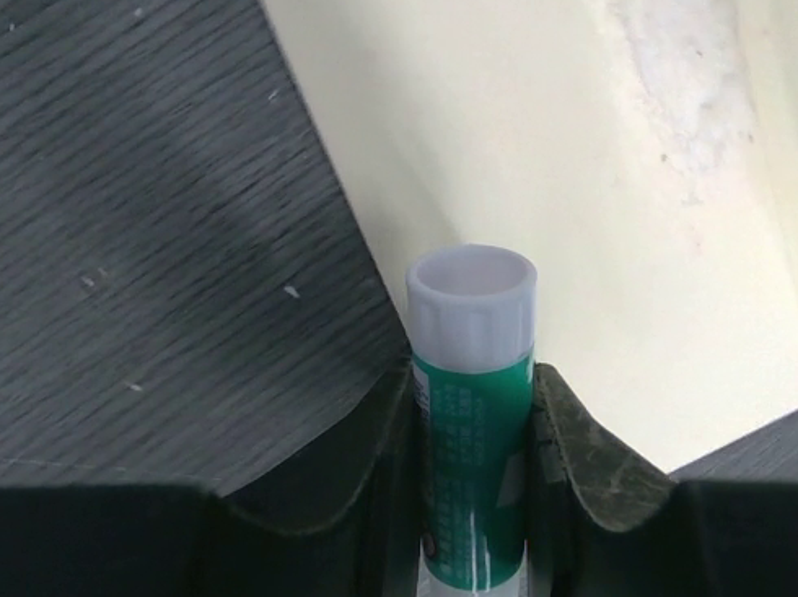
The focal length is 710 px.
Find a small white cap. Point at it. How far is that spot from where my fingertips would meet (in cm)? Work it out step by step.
Where the fingertips would meet: pixel (469, 373), depth ≈ 14.9 cm
Small white cap: pixel (469, 283), depth ≈ 10.1 cm
Forward = object depth - fingertip depth = 10.1 - 14.9 = -4.8 cm
Right of the fingertips ≈ 0.1 cm
Down from the fingertips ≈ -1.9 cm
Distance = √(forward² + right² + down²) = √((-4.8)² + 0.1² + (-1.9)²) = 5.2 cm
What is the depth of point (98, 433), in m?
0.13
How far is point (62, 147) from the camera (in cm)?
11.3
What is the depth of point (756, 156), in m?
0.16
